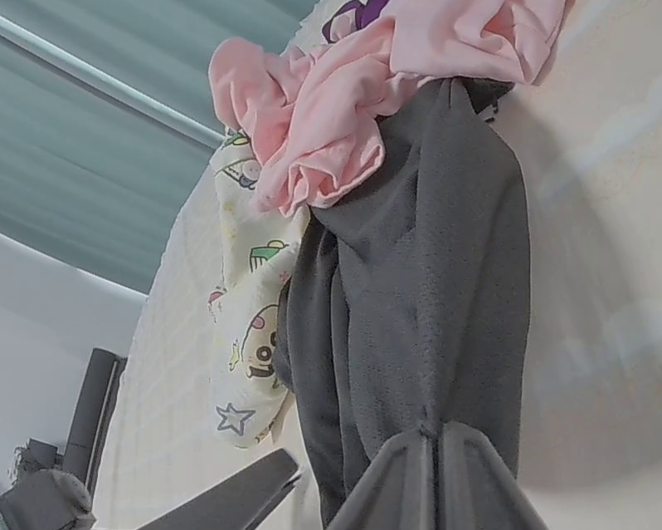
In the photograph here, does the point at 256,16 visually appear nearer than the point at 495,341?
No

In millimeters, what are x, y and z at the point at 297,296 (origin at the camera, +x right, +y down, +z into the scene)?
(-21, 20, 270)

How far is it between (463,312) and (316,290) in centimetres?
14.3

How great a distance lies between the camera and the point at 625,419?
0.109m

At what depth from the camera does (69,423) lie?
255.4 cm

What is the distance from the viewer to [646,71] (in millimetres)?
134

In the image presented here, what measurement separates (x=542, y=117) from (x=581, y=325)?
106 millimetres

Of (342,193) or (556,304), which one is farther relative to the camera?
(342,193)

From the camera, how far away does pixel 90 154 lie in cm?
199.6

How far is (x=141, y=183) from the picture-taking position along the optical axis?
7.021 ft

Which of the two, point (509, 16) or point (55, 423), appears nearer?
point (509, 16)

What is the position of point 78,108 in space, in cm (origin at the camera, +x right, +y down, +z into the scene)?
(-116.7, -66.0, 177.6)

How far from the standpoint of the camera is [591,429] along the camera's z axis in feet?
0.389

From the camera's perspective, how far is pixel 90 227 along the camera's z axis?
245.4 cm

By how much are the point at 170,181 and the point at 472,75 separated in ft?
6.974

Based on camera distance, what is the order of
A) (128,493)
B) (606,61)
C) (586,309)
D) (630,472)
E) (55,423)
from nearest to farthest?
(630,472) → (586,309) → (606,61) → (128,493) → (55,423)

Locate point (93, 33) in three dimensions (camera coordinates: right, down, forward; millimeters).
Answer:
(-971, -857, 1476)

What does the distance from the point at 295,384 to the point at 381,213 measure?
0.361 feet

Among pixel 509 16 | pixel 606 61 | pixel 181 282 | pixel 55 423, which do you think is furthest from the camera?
pixel 55 423

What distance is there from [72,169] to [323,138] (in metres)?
2.325

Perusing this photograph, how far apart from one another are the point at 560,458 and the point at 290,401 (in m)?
0.208

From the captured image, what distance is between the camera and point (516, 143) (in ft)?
0.634

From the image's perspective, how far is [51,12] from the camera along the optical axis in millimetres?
1396
